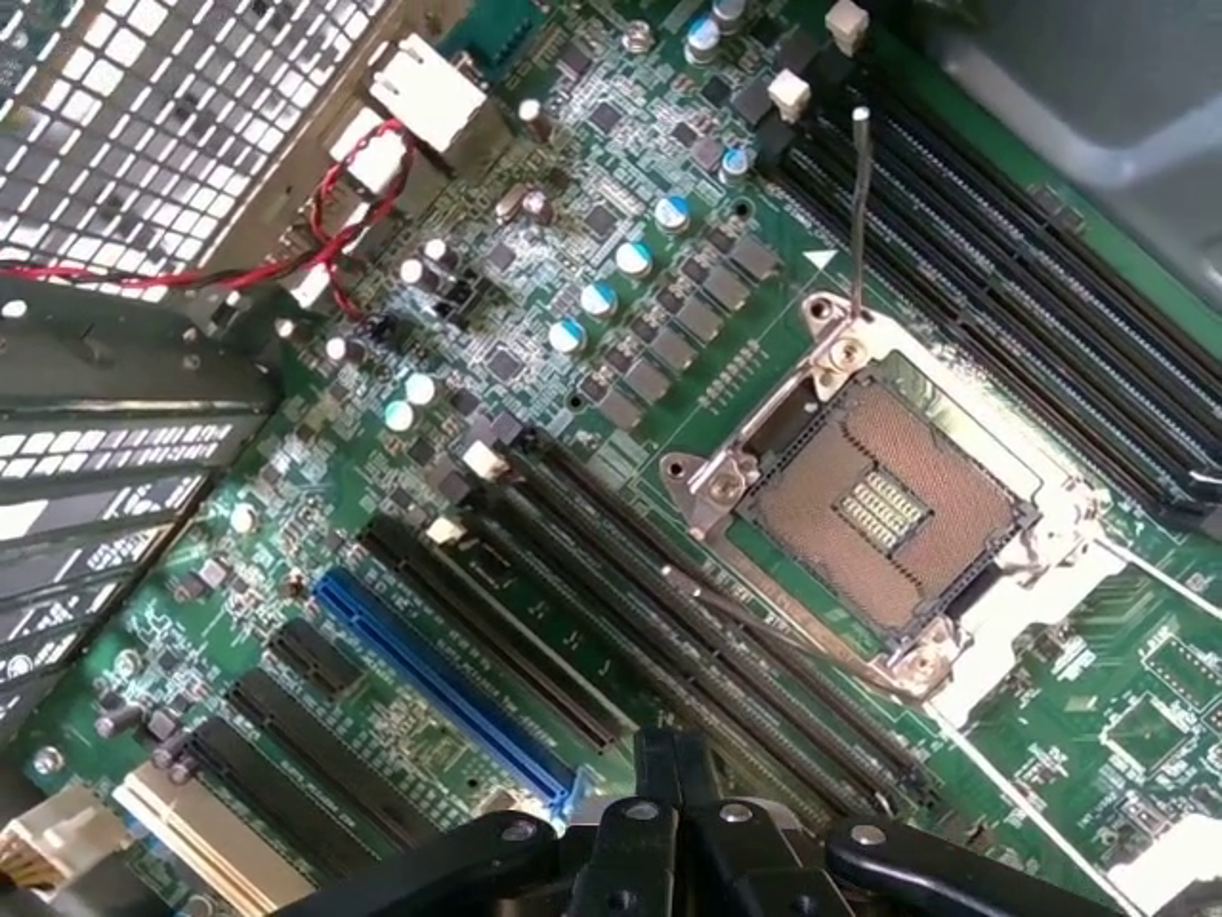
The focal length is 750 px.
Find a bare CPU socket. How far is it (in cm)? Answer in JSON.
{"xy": [890, 505], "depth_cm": 19.9}
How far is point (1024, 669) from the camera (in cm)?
19.9
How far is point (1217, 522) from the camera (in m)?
0.174
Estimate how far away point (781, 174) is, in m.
0.189
